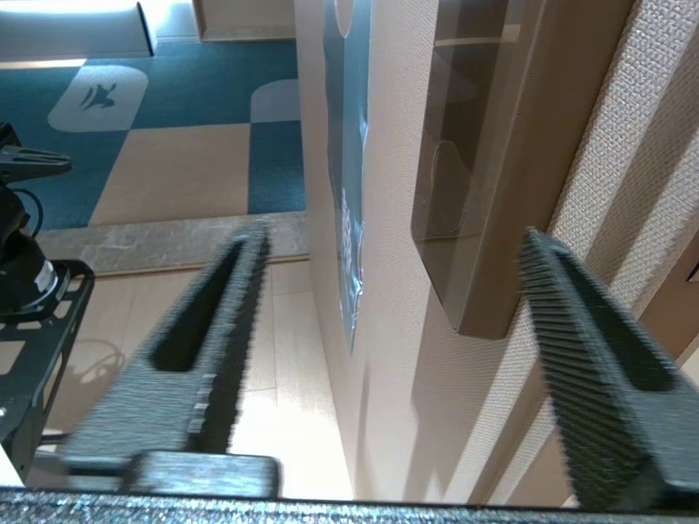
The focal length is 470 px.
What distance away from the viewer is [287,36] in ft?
9.398

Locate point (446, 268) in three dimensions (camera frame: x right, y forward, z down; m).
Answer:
(0.040, 0.192, 0.003)

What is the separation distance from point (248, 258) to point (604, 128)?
96mm

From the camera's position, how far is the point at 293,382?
45.54 inches

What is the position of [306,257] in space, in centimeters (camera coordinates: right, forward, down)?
(-13.1, 145.4, -1.4)

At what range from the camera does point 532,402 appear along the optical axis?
0.183 metres

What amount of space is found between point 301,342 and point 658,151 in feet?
3.850

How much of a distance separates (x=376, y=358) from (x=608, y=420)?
401 millimetres

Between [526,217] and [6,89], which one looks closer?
[526,217]

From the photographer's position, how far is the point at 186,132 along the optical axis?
201.5cm

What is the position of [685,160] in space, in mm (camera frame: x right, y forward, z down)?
(79, 109, -24)

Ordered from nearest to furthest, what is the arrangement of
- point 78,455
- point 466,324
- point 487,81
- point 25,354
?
point 78,455 < point 487,81 < point 466,324 < point 25,354

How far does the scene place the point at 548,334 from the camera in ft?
0.331

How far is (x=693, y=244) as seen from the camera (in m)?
0.121

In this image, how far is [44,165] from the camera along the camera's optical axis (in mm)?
508

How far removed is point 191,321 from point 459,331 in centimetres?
12.5

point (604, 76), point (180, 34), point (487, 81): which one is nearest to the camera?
point (604, 76)

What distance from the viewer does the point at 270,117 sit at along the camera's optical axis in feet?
6.943

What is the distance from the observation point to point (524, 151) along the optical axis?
13.3 centimetres

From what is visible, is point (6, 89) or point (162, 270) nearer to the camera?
point (162, 270)

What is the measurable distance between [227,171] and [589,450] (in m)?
1.840

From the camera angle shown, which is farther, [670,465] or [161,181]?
[161,181]

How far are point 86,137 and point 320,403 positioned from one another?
5.322 ft
